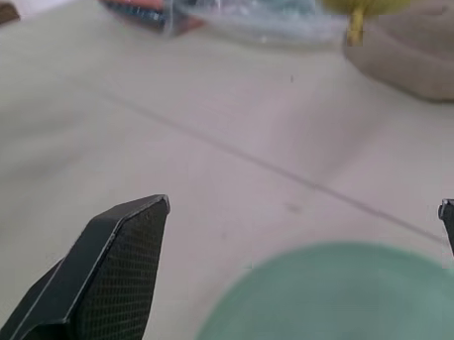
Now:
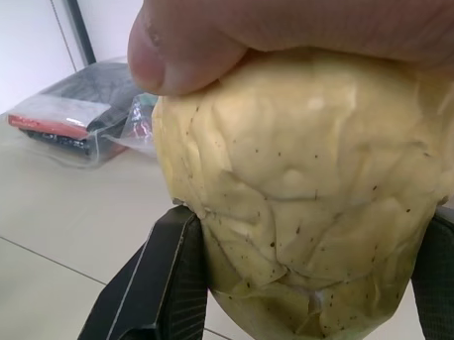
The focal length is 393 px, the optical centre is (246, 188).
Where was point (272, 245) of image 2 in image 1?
out of view
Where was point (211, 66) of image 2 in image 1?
out of view
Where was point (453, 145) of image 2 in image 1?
out of view
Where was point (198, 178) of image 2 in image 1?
out of view
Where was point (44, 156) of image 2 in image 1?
[120, 28]
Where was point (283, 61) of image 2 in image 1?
out of view
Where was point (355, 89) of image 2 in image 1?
out of view
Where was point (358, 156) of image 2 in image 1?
out of view
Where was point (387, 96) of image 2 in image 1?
out of view
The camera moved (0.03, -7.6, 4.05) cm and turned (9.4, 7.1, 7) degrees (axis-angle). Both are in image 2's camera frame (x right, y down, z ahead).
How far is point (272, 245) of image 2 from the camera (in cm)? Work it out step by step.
Match in image 1: out of view, so can't triangulate
Depth by eye ≈ 7.0 cm
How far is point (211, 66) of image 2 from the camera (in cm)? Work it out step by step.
Match in image 1: out of view, so can't triangulate
Depth by eye ≈ 6.3 cm
